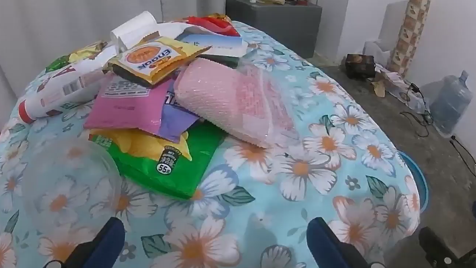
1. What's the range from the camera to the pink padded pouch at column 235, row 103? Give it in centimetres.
Close to 18.8 centimetres.
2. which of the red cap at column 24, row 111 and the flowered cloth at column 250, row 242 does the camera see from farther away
The red cap, by depth.
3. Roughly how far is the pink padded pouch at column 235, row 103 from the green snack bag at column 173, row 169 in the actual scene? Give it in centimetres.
About 7.6 centimetres apart.
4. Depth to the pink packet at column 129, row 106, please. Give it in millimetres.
I'd estimate 202 millimetres.
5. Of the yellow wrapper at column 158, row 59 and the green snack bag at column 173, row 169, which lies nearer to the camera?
the green snack bag
